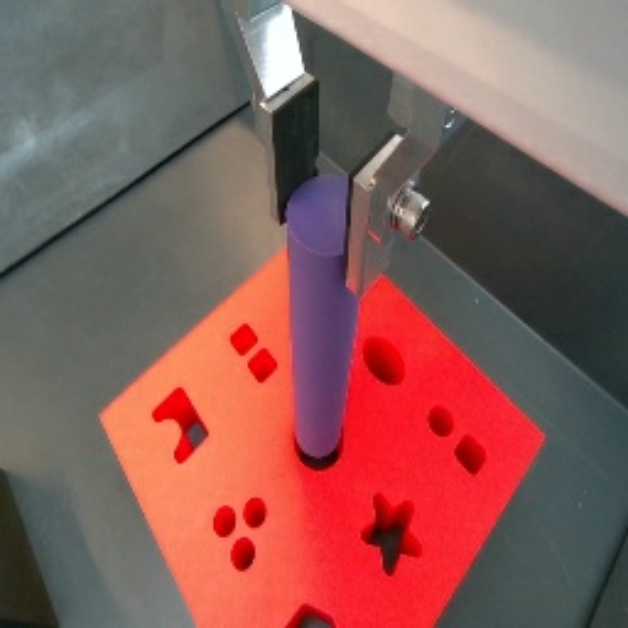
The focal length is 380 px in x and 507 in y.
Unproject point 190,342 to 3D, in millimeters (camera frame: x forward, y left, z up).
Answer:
(309, 94, -17)

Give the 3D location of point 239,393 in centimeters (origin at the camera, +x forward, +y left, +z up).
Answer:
(28.7, 5.1, -4.5)

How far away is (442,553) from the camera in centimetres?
23.4

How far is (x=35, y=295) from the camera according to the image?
1.311ft

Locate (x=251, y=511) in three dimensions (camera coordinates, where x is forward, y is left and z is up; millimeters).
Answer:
(258, 38, -100)

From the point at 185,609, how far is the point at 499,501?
0.729ft

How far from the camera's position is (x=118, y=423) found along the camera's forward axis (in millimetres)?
279

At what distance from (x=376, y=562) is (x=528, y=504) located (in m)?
0.14

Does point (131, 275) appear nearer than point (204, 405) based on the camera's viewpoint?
No

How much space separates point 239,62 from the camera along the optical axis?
53.5 centimetres

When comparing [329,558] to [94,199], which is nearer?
[329,558]

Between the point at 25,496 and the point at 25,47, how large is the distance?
1.192 feet

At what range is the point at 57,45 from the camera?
0.44 metres

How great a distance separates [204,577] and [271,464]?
0.213 feet

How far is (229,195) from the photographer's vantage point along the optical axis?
0.46m

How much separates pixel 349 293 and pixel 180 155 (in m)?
0.41

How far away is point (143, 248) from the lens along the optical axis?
1.394 feet

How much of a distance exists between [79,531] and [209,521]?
0.414 feet

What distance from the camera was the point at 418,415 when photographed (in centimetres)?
27.5

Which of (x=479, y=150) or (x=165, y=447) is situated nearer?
(x=165, y=447)

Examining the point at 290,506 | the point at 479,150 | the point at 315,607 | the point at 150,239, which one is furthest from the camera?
the point at 150,239

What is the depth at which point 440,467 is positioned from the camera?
0.26 metres

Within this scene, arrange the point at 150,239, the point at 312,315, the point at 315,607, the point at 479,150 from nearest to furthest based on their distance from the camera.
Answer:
the point at 312,315 < the point at 315,607 < the point at 479,150 < the point at 150,239
